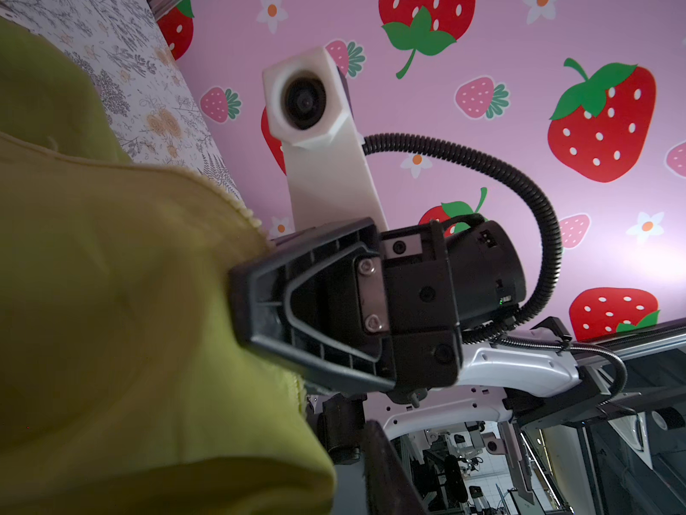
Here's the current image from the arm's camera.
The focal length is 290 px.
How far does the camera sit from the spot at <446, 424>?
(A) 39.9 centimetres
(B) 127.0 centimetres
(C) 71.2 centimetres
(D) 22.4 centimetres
(A)

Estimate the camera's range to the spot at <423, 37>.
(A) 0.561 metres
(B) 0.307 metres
(A)

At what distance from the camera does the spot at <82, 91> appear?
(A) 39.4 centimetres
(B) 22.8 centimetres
(B)

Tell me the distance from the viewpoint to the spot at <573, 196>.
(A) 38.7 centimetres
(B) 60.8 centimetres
(B)

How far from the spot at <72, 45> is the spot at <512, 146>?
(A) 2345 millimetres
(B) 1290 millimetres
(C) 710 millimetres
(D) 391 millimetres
(C)

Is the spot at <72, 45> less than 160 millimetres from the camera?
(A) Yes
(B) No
(B)

